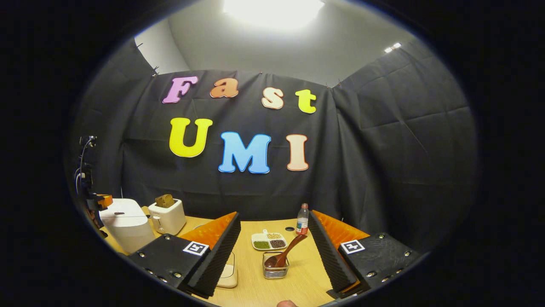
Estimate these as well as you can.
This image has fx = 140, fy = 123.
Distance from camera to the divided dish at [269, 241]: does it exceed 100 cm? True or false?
false
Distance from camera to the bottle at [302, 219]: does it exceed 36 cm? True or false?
true
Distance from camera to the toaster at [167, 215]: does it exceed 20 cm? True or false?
true
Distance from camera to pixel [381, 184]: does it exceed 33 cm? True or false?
true
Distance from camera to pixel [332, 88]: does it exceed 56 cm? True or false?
true
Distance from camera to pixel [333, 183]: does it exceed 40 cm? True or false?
true
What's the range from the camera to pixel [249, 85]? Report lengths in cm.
101.7 cm
